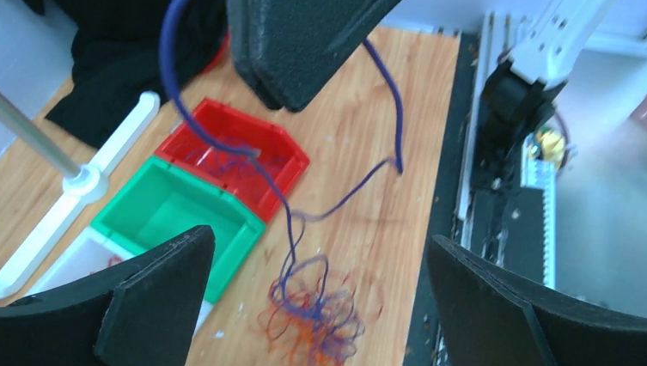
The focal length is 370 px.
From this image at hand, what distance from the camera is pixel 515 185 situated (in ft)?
1.771

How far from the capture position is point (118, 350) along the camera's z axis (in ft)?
0.264

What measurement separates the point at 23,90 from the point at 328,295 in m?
0.620

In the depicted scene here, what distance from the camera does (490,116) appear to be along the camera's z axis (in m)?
0.538

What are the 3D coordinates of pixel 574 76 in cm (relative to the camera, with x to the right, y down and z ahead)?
(43.7, -18.6, 64.8)

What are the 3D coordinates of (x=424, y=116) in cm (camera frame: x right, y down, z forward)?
(16.7, -11.0, 62.0)

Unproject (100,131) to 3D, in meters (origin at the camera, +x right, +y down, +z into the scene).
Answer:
(-0.372, -0.087, 0.612)

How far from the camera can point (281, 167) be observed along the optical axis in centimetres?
57.4

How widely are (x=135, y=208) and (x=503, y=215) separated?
1.680ft

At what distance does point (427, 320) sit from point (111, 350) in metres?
0.458

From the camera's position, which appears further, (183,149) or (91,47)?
(91,47)

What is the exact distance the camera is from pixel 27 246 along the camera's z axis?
0.506 m

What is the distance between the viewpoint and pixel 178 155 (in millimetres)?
541

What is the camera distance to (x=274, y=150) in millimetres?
563

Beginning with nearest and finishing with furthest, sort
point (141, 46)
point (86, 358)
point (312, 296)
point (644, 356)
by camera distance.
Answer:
point (644, 356)
point (86, 358)
point (312, 296)
point (141, 46)

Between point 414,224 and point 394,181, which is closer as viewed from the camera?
point 414,224

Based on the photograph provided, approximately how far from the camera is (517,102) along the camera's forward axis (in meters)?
0.464

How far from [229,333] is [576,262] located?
1.504 ft

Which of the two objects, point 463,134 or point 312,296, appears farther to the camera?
point 463,134

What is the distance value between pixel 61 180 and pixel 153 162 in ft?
0.689

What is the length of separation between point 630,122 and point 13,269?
37.03 inches

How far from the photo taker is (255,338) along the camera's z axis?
0.453 meters

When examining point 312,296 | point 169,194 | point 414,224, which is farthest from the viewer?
point 169,194
